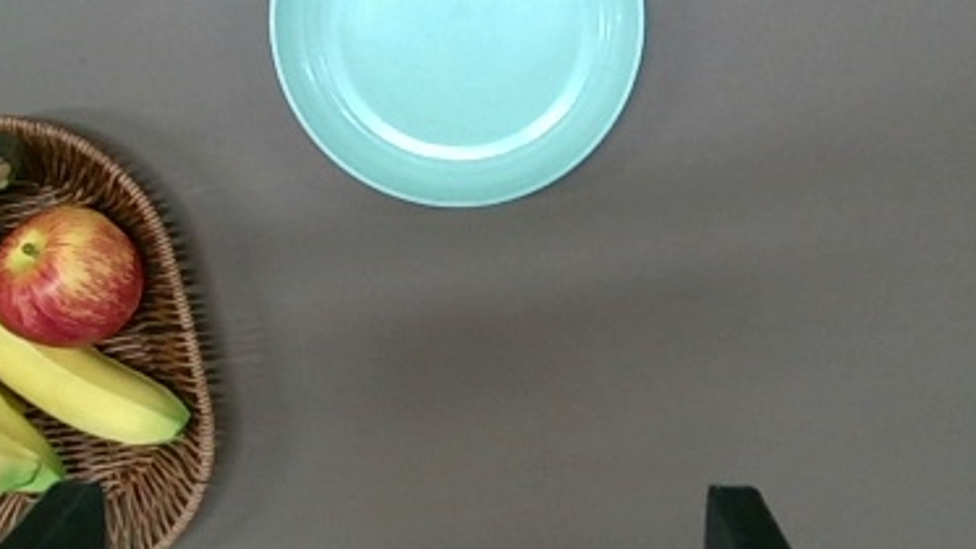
If the red-yellow apple at (66, 281) switched sides relative to the gripper, would it end up on the camera's left?
=> no
Right or left: which direction should I push the red-yellow apple at (66, 281) to close its gap with the photo's centre line?
=> right
